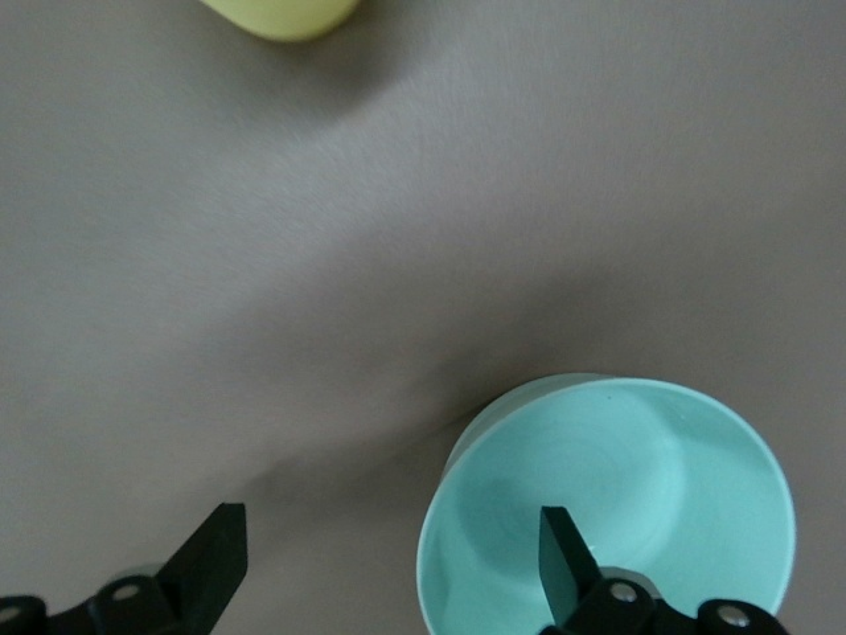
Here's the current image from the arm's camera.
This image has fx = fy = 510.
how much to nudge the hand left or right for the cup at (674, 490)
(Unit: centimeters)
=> Best guess: 10.9 cm right.
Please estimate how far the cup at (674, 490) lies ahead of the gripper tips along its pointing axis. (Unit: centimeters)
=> Around 3.8 cm forward.
